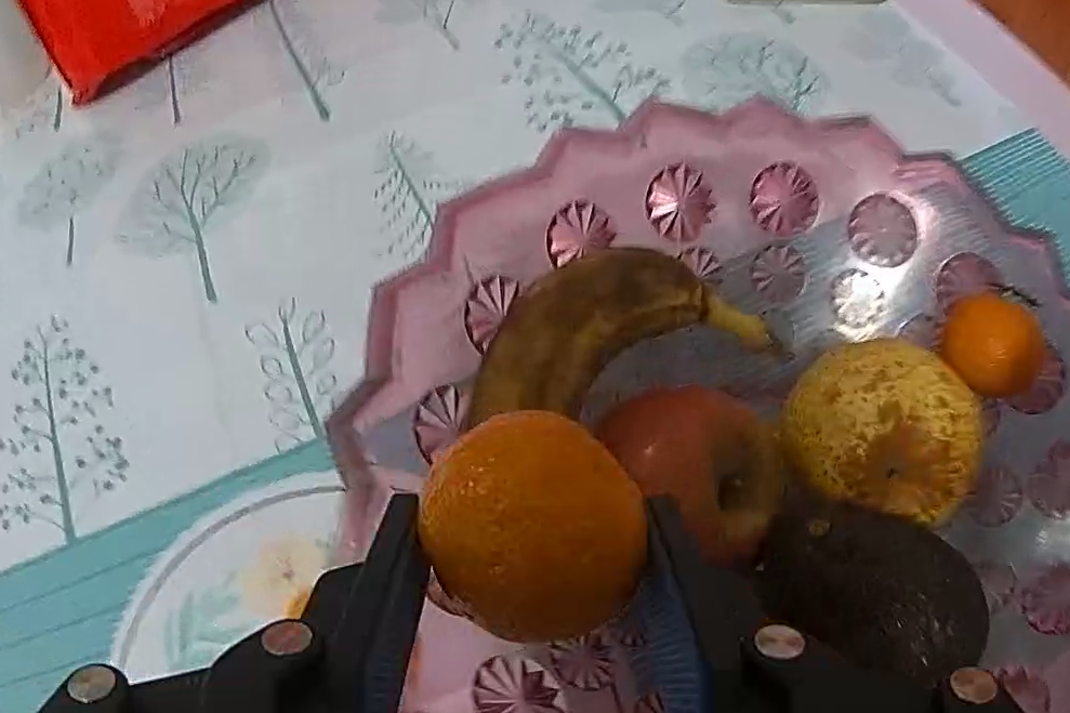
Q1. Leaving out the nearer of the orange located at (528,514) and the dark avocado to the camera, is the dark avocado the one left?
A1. Yes.

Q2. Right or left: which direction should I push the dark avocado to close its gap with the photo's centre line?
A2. Left.

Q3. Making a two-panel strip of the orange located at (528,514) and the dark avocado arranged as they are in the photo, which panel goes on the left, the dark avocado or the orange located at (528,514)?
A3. The orange.

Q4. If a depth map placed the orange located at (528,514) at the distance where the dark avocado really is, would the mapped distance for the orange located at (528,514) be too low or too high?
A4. Too high.

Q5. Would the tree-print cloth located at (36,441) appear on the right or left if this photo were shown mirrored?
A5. Right.

